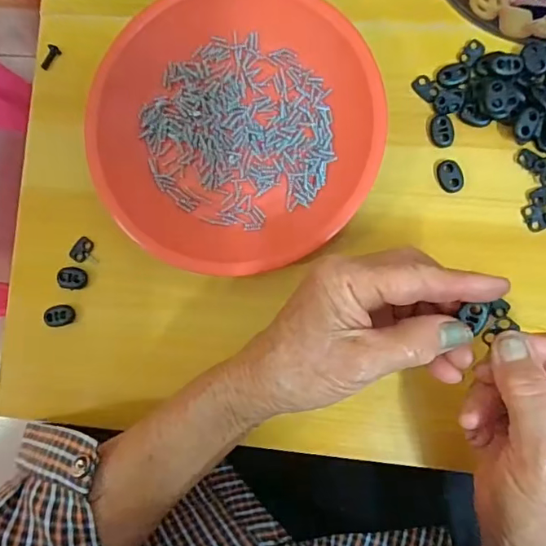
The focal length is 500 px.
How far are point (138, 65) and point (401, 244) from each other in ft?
0.719

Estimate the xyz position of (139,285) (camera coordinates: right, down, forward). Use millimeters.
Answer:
(-94, 9, 350)

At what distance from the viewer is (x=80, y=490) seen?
27.7cm

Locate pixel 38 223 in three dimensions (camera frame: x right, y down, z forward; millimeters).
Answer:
(-167, -35, 353)

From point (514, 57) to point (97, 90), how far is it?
277 millimetres

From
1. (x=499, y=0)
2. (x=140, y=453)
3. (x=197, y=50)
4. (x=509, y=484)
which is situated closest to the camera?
(x=509, y=484)

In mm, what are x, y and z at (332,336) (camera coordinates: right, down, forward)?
(29, 31, 243)

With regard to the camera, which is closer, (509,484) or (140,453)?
(509,484)

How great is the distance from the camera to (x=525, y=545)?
0.233 m

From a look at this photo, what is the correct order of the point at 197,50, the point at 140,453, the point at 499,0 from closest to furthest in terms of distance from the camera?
the point at 140,453 < the point at 499,0 < the point at 197,50

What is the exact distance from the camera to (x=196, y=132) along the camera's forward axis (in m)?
0.346

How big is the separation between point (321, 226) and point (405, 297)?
0.094m

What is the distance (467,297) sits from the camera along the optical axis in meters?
0.251

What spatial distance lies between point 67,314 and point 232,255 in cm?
12.7

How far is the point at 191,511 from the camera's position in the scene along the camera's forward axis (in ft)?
1.231

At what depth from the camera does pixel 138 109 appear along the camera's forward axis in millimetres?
346

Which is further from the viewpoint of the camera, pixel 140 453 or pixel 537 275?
pixel 537 275

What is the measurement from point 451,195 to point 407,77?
0.088m

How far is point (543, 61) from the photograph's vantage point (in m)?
0.324

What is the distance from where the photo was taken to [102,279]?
352mm

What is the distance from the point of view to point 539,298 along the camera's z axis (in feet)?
1.077

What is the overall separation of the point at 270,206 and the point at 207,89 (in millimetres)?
94

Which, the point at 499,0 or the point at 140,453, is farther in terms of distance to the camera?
the point at 499,0
